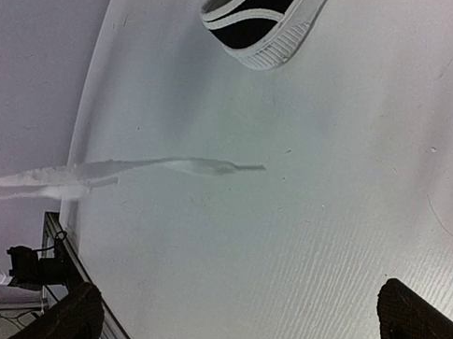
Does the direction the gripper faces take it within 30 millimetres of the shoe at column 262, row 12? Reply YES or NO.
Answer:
NO
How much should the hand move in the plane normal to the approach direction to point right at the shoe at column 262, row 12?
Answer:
16 millimetres right, 70 millimetres up
